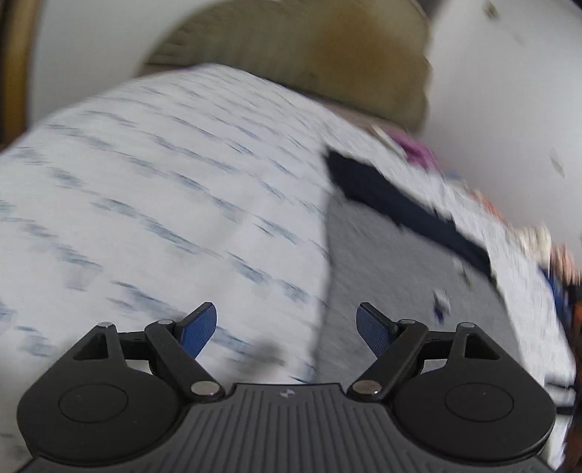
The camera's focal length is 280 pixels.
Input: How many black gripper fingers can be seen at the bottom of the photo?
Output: Two
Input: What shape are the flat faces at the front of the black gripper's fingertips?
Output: Round, like ovals
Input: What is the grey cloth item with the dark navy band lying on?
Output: A white patterned sheet
Input: Find the real distance, not the image one, between point (x=350, y=167) and the bedsheet at (x=143, y=188). Use metres.
Output: 0.33
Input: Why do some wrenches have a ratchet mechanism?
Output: It lets you keep turning a bolt in one direction without lifting the wrench off and repositioning it.
Input: Could you check which is nearer to the camera, the bedsheet at (x=143, y=188) or point (x=142, y=38)?
Output: bedsheet at (x=143, y=188)
